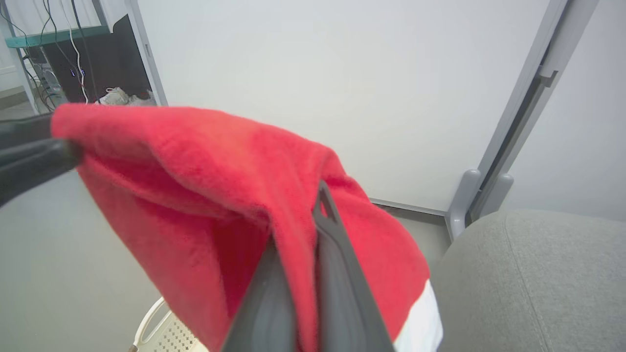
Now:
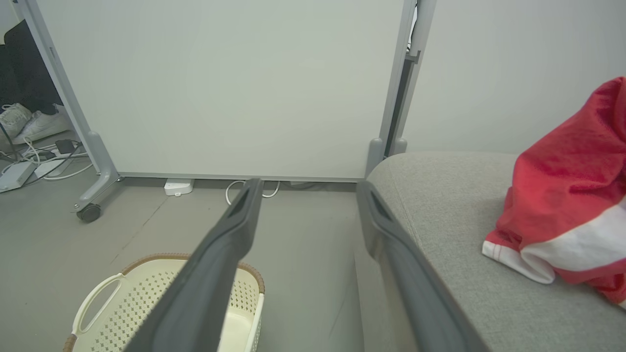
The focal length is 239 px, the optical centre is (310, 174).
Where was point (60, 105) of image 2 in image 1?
[151, 92]
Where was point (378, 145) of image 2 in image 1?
[474, 178]
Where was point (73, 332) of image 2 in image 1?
[135, 343]
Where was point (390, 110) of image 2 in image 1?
[498, 139]
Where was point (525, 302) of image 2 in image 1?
out of view
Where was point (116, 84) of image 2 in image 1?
[201, 83]
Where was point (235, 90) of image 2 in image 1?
[316, 99]
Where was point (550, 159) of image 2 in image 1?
out of view
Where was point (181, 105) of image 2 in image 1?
[259, 110]
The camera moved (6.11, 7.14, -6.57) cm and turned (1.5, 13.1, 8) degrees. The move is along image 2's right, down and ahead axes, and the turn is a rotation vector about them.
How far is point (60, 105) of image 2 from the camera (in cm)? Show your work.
In image 1: (151, 92)
Lens distortion: too large to triangulate
Depth by eye: about 129.5 cm
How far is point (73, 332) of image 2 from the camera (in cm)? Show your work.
In image 1: (135, 343)
Lens distortion: too large to triangulate
Depth by eye: about 35.2 cm
